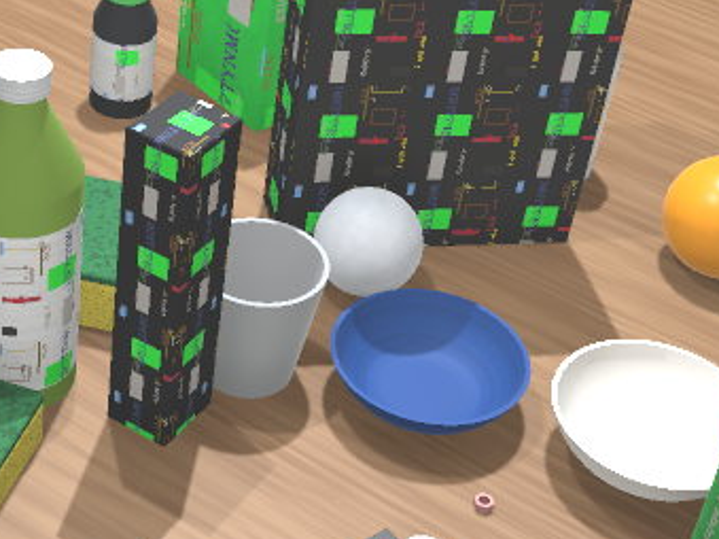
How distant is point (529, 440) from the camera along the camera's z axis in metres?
0.917

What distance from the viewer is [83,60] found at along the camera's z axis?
116.2cm

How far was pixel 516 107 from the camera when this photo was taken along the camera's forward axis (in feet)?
3.241

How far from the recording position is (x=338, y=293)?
0.994m

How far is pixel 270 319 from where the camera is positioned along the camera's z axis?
86.3 centimetres

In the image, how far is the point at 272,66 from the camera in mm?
1092

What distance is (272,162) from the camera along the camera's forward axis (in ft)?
3.374

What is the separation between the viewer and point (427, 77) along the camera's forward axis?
959 millimetres

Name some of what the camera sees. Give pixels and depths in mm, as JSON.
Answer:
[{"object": "bottle", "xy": [124, 45], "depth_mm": 1073}, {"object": "box", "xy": [461, 1], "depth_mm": 930}]
